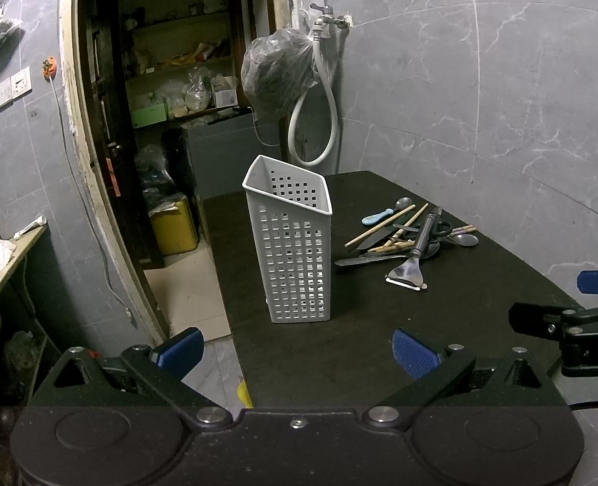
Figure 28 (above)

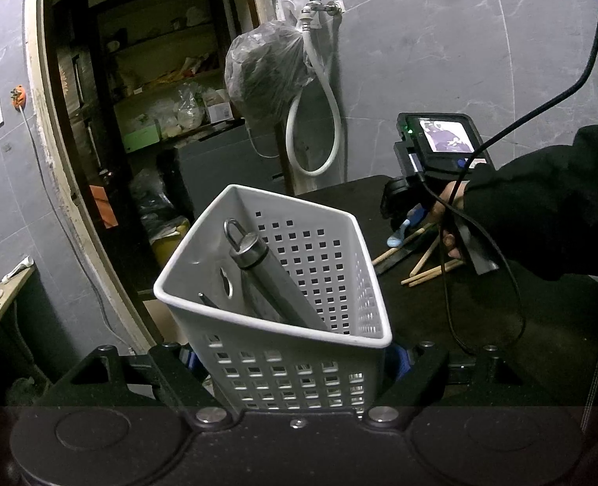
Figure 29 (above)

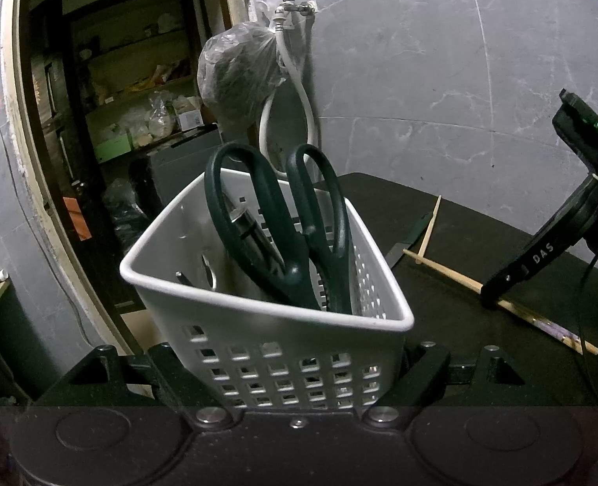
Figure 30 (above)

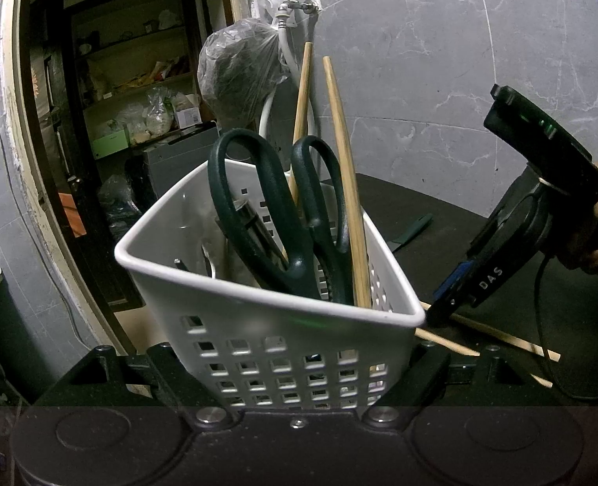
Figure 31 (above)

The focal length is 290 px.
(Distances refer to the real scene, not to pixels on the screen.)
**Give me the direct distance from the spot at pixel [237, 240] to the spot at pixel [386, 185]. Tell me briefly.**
Estimated: 0.571 meters.

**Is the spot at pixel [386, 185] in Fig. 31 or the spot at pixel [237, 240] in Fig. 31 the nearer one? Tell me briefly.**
The spot at pixel [237, 240] in Fig. 31, I think.

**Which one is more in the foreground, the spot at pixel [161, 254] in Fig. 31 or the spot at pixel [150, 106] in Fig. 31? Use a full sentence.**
The nearer one is the spot at pixel [161, 254] in Fig. 31.

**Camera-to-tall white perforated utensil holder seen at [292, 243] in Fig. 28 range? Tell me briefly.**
Close to 0.294 meters.

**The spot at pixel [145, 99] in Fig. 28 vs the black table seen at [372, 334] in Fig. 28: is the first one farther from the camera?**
Yes

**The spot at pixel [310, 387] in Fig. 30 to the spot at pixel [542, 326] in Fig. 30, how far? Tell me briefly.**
The distance is about 0.263 meters.

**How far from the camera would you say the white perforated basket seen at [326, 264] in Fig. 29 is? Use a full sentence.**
The camera is 0.194 meters from the white perforated basket seen at [326, 264] in Fig. 29.

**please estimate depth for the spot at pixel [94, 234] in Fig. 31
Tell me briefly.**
About 1.343 meters from the camera.

